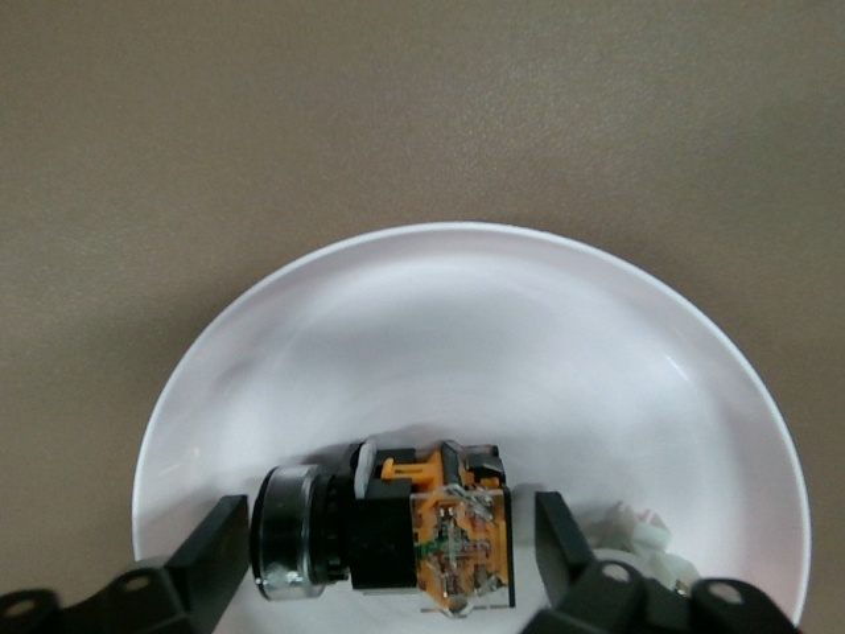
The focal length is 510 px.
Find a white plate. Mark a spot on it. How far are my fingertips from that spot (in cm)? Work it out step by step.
Where the fingertips would meet: pixel (391, 505), depth ≈ 16.4 cm
White plate: pixel (520, 340), depth ≈ 14.2 cm
Ahead = object depth − fingertip depth = 14.2 − 16.4 = -2.2 cm
Right of the fingertips ≈ 3.7 cm
Down from the fingertips ≈ -5.4 cm
Straight-line distance = √(ahead² + right² + down²) = √((-2.2)² + 3.7² + (-5.4)²) = 6.9 cm
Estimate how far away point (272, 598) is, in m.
0.138
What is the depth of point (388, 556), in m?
0.135
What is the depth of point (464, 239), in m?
0.126
